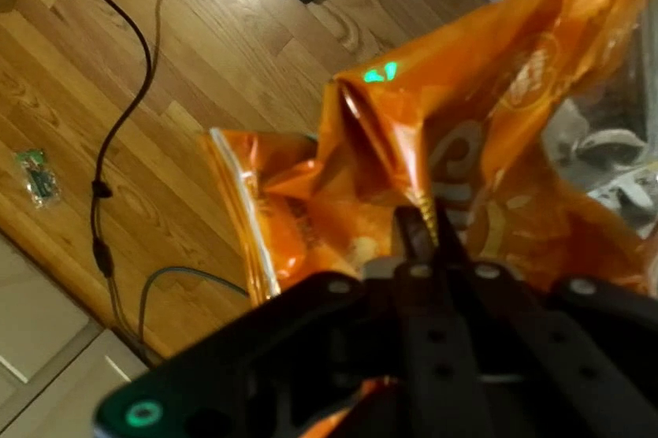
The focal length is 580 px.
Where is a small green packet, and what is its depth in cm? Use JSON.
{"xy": [40, 179], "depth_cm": 139.6}
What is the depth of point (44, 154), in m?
1.37
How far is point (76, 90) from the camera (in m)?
1.30
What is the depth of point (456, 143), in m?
0.15
